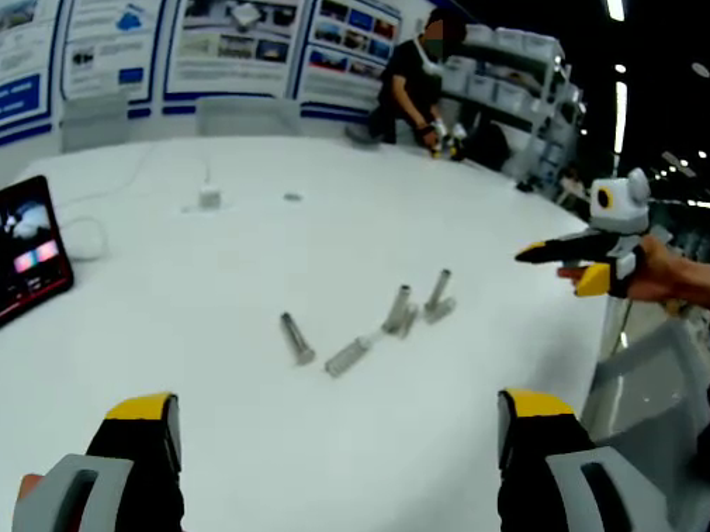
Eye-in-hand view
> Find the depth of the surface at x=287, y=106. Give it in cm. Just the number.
102.6
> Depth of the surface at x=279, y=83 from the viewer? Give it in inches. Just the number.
74.5
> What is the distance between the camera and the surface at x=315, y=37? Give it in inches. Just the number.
70.7
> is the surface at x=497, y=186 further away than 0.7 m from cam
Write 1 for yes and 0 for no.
1
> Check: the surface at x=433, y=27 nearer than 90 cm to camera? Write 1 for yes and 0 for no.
0
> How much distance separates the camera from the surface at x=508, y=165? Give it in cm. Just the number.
216.6
